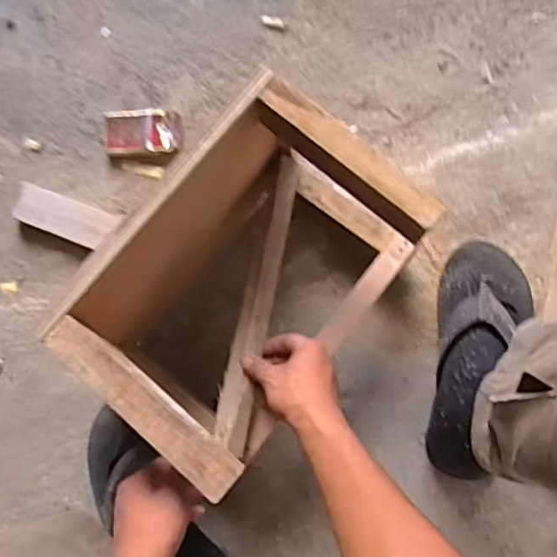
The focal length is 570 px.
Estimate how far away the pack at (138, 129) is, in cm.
74.7
